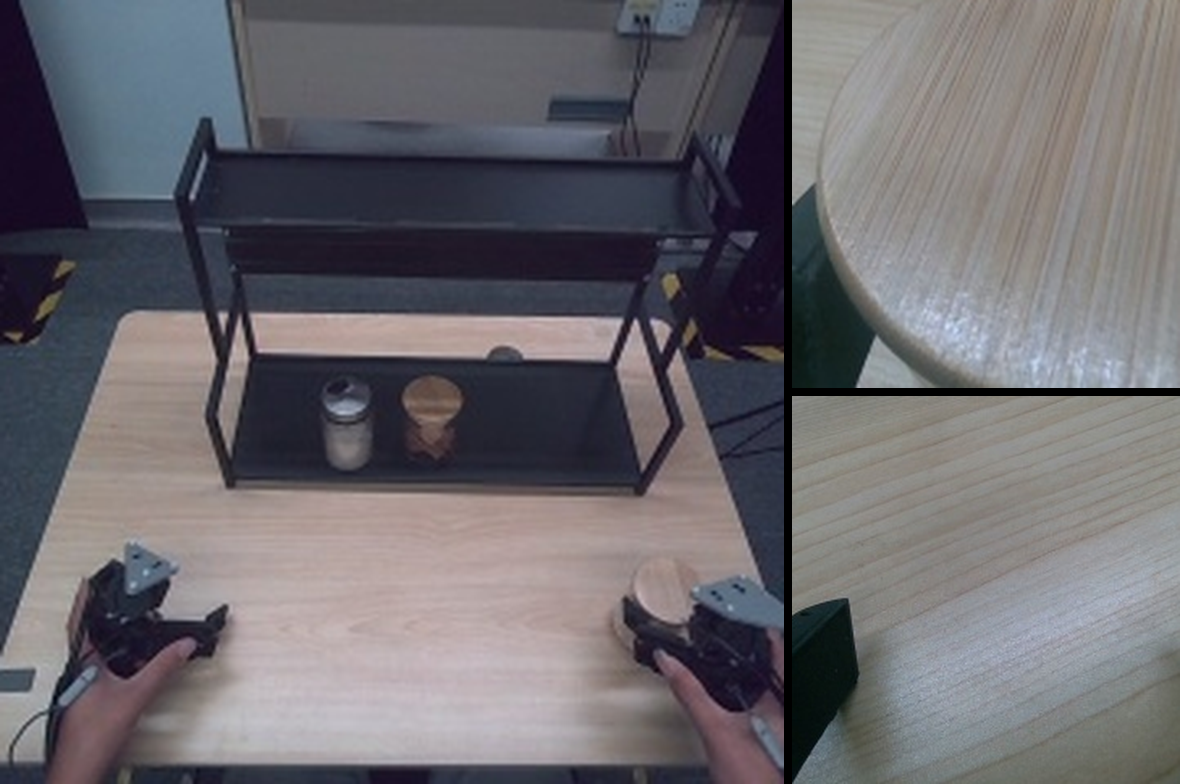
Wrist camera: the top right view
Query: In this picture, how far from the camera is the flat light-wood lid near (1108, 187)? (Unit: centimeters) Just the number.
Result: 6.9
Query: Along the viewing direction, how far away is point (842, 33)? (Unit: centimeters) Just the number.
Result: 22.7
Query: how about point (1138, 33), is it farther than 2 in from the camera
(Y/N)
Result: Y
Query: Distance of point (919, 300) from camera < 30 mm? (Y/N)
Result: N
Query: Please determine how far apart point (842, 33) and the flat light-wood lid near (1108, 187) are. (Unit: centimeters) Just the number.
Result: 18.3
